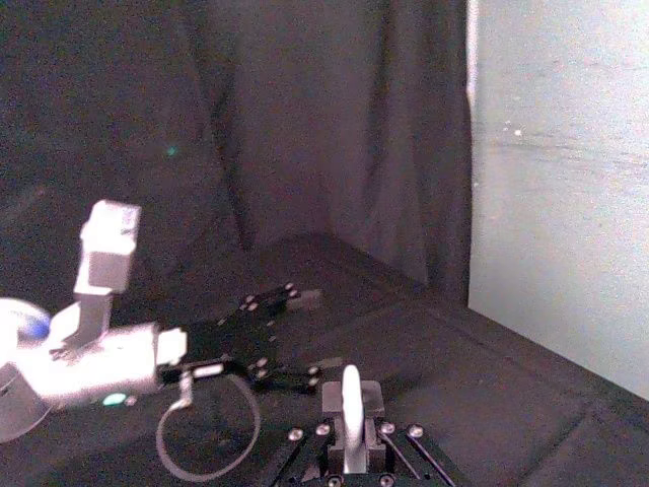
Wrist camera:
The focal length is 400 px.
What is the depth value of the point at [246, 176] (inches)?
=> Roughly 30.4 inches from the viewpoint.
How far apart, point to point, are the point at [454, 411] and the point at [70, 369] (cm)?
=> roughly 34.8 centimetres
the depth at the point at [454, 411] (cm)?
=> I'd say 40.4 centimetres.
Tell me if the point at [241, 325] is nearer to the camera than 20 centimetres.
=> no
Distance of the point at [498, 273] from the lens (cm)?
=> Looks like 87.1 centimetres.
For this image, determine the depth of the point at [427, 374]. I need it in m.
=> It's about 0.454 metres away.
